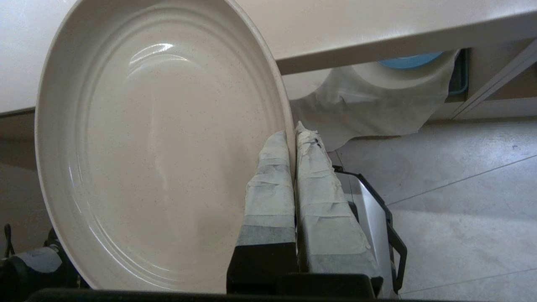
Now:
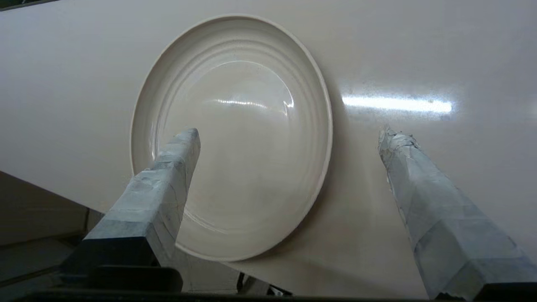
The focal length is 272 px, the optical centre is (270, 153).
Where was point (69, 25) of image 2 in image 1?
out of view
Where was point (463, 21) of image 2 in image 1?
out of view
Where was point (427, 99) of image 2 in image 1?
out of view
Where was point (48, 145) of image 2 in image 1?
hidden
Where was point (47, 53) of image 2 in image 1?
out of view
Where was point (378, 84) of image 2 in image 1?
out of view
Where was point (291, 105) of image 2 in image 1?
out of view
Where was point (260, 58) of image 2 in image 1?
out of view
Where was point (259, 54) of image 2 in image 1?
out of view
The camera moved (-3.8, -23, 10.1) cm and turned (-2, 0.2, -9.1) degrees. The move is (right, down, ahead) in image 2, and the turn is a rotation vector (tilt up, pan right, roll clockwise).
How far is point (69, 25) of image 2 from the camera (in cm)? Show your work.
Match in image 1: out of view, so can't triangulate
Depth by eye ≈ 36.7 cm
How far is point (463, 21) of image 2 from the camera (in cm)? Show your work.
Match in image 1: out of view, so can't triangulate
Depth by eye ≈ 16.5 cm
